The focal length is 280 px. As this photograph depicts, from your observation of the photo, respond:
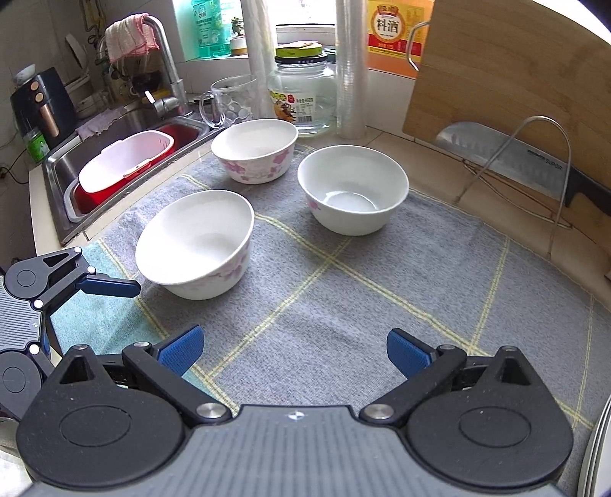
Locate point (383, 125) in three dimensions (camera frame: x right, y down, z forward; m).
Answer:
(0.148, -0.230, 0.428)

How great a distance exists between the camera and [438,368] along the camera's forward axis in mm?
70

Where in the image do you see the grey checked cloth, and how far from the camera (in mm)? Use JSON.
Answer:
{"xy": [363, 291], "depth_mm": 245}

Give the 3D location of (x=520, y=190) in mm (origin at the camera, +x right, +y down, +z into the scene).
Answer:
(335, -106, 316)

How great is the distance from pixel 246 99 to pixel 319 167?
0.219 metres

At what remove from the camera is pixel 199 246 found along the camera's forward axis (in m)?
0.282

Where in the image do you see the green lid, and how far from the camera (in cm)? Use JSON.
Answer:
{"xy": [299, 51], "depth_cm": 32.8}

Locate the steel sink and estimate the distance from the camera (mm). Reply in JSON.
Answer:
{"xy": [126, 125], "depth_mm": 767}

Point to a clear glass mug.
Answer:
(231, 101)

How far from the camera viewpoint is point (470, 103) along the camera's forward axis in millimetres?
246

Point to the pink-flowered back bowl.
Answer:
[255,150]

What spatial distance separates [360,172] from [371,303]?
15.1cm

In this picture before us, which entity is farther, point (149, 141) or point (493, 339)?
point (149, 141)

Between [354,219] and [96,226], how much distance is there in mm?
361

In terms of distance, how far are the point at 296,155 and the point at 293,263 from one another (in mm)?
193

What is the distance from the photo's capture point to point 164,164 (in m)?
0.415

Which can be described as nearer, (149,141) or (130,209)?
(130,209)

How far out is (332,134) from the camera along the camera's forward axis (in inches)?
17.04

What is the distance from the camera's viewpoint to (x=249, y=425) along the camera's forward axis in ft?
0.156

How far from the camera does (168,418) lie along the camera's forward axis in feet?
0.153

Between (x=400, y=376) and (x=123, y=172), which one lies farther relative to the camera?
(x=123, y=172)

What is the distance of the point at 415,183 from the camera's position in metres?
0.336
